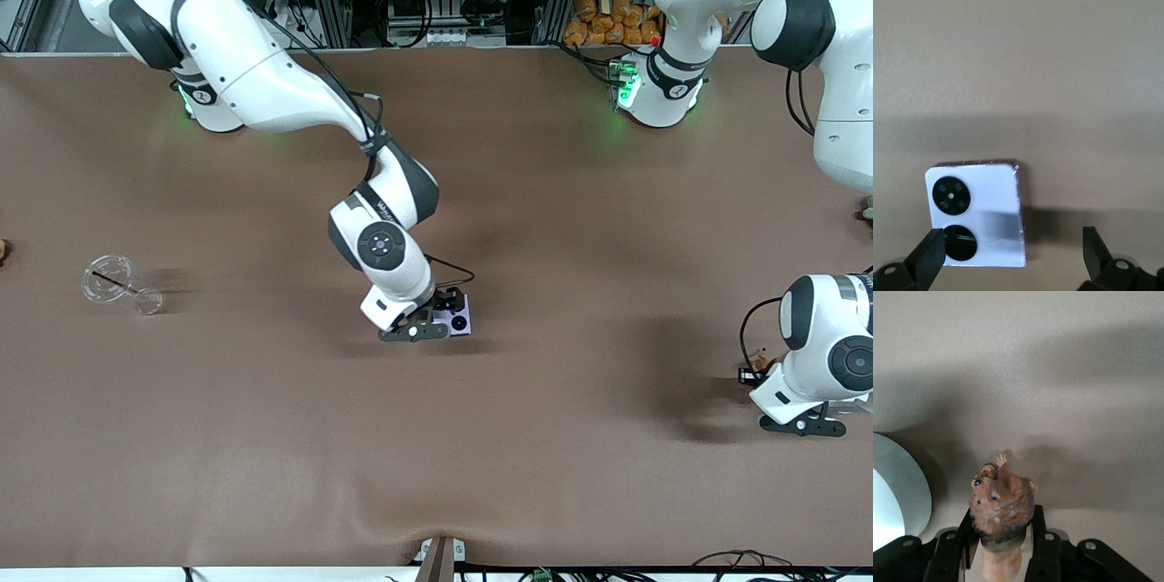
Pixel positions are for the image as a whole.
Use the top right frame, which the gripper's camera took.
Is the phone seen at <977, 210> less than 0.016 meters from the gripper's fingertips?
no
